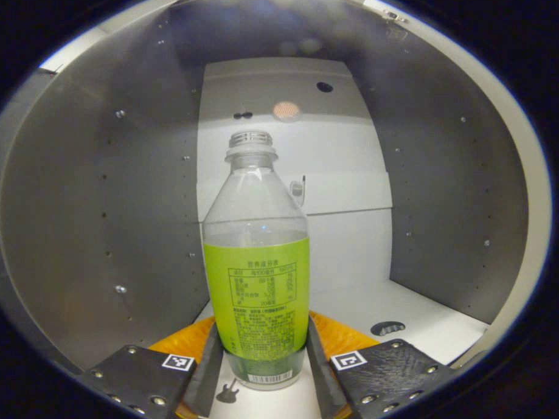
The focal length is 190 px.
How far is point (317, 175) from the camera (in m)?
0.32
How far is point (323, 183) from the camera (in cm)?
31.5
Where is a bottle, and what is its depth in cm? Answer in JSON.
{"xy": [255, 224], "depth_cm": 9.1}
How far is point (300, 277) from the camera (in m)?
0.09
